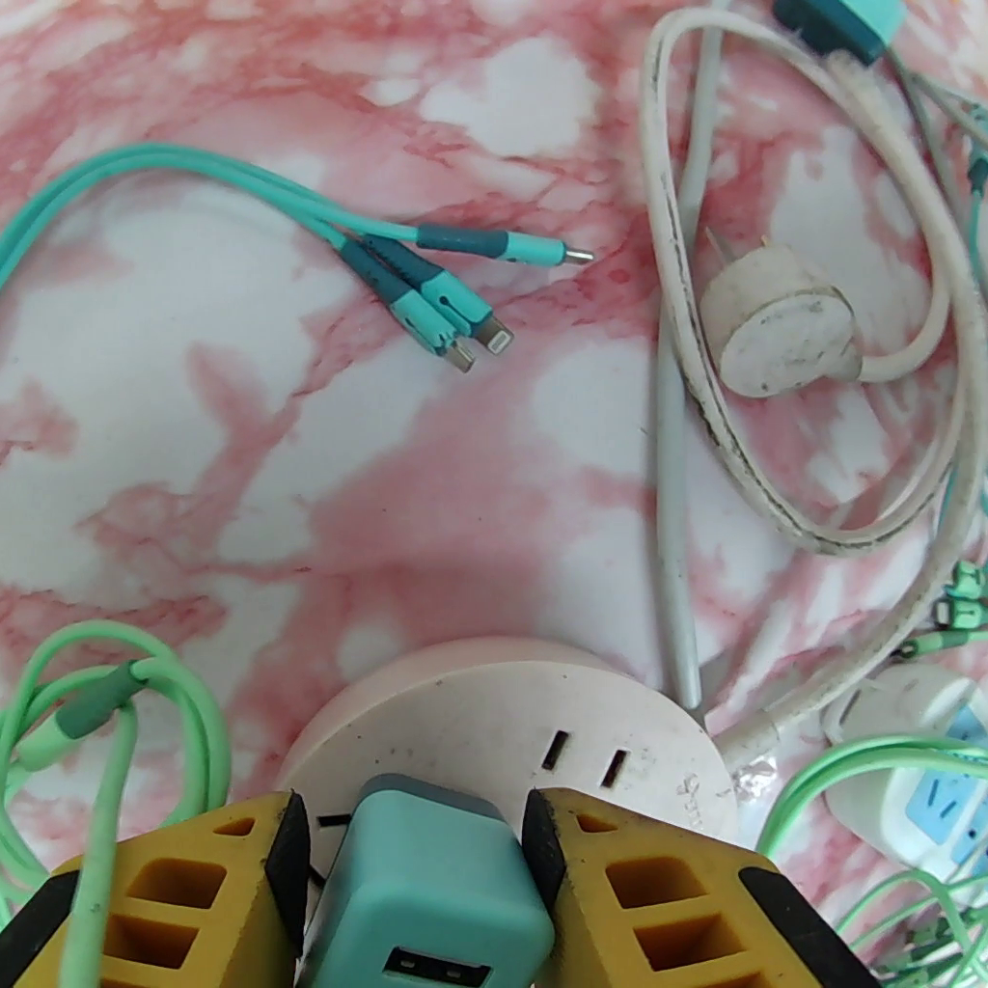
Q: How far are you from the round pink socket near (506, 704)? Measure from the fingertips. [millimetres]
A: 27
Q: Compute the lateral displacement of the teal USB charger plug near (428, 897) from the center of the fingertips. [millimetres]
A: right by 6
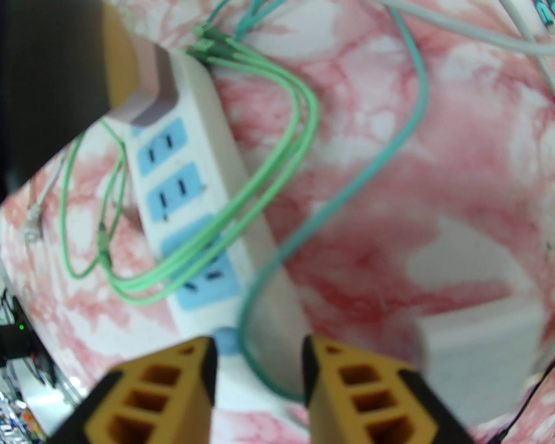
Q: How far are you from the white socket strip near (195, 100)? Measure from the fingertips. [millimetres]
A: 109
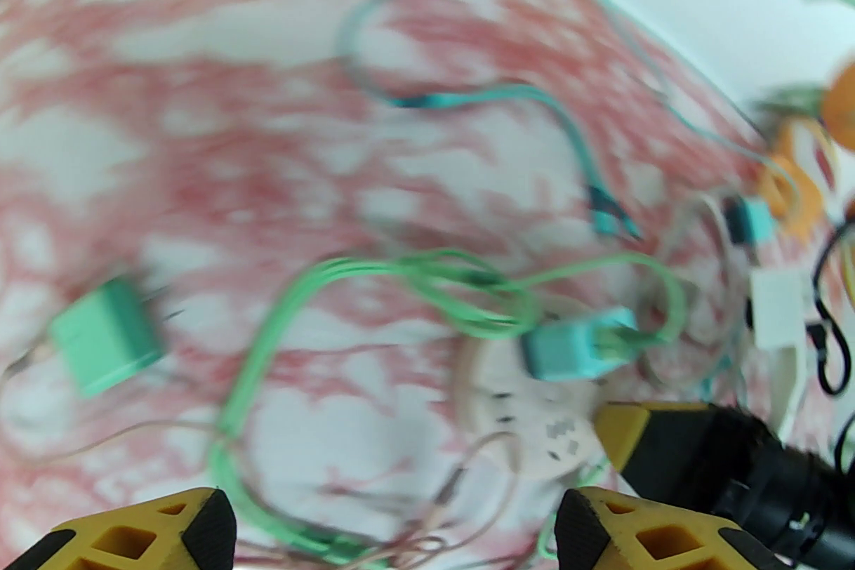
Q: How far are you from the loose green plug near (107, 336)? Measure from the fingertips. [millimetres]
A: 143
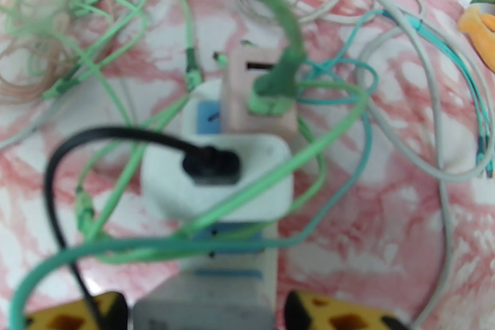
Q: How far are you from the grey adapter near (202, 325)? Measure from the fingertips. [millimetres]
A: 8
